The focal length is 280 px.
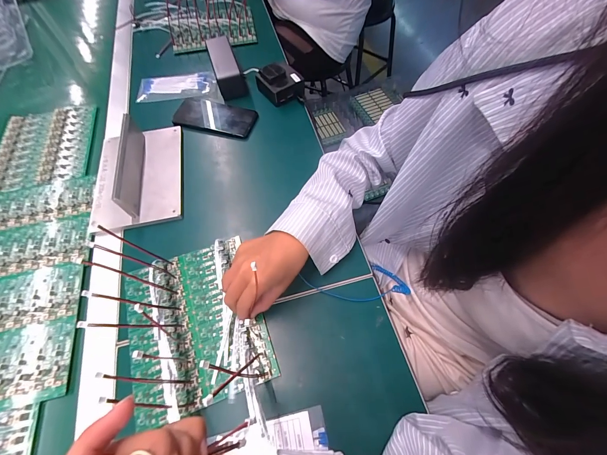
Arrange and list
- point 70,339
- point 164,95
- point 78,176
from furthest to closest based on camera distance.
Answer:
point 164,95
point 78,176
point 70,339

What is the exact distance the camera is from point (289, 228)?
0.337m

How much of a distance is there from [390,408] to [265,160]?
1.325 ft

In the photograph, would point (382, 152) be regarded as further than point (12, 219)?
No

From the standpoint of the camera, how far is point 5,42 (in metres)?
0.583

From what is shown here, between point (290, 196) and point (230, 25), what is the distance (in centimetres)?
47.1

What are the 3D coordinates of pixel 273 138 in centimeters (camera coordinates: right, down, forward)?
(-5.5, -16.4, 51.6)

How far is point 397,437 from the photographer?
0.914 feet

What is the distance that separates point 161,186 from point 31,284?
0.218m

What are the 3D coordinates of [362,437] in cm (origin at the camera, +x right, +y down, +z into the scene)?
(6.4, 23.0, 30.5)

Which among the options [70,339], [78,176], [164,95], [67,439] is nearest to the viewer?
[67,439]

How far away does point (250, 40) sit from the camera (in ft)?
2.090

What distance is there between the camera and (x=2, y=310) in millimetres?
376

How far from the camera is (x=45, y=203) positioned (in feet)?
1.489

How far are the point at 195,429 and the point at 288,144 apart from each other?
440mm

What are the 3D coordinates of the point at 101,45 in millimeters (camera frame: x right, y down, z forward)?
(-1063, -957, 1473)

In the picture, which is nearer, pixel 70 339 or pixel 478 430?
pixel 478 430

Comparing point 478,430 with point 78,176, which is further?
point 78,176

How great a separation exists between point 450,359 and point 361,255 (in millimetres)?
214

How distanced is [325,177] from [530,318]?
25.9 cm

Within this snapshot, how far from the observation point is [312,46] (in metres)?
0.889

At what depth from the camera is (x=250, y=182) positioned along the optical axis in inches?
18.61

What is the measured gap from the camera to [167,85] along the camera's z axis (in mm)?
576
